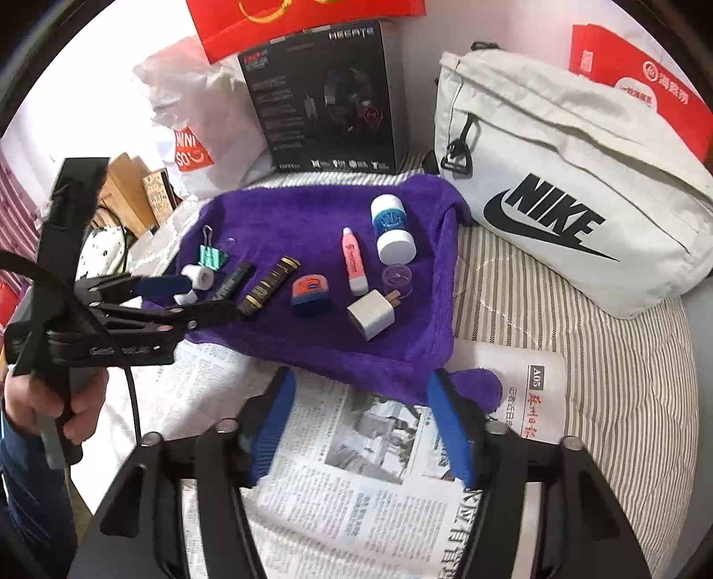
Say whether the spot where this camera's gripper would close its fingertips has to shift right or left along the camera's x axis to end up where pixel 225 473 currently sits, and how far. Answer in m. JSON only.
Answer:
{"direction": "left", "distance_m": 0.036}

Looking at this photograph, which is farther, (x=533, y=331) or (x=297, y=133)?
(x=297, y=133)

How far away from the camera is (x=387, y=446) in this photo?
182mm

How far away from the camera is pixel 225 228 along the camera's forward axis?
1.148 feet

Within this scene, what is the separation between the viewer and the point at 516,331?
21.6 cm

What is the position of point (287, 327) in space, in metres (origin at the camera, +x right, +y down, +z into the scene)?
(-0.069, 0.022, 0.246)

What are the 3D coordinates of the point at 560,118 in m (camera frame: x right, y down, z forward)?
(0.178, -0.166, 0.154)

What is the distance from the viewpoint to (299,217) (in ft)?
1.093

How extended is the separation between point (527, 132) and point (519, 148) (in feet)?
0.061

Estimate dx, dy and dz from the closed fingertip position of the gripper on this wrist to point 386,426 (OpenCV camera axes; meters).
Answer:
(0.017, 0.056, 0.062)

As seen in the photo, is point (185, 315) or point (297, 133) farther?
point (297, 133)

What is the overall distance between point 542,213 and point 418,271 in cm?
13.6

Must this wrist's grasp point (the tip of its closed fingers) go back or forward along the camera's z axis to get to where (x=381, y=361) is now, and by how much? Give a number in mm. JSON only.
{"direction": "forward", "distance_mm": 51}

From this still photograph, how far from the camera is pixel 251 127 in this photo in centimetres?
34.6

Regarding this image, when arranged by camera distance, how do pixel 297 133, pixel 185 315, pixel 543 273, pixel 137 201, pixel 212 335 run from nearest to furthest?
pixel 185 315 → pixel 212 335 → pixel 543 273 → pixel 297 133 → pixel 137 201

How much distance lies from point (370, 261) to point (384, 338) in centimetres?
8.7

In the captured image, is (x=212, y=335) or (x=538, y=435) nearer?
(x=538, y=435)

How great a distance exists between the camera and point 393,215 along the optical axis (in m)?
0.260

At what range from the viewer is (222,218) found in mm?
350

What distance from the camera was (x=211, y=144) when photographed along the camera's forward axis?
317 millimetres

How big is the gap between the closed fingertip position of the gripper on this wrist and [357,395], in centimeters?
8.7

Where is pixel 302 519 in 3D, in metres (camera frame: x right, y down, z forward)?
(-0.044, 0.160, 0.152)

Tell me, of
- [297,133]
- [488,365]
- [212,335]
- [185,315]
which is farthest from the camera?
[297,133]

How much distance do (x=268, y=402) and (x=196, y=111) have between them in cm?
40.2

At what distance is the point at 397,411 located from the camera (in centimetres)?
19.6

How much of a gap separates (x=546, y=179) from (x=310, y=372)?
26.8 centimetres

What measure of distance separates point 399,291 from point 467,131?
6.88 inches
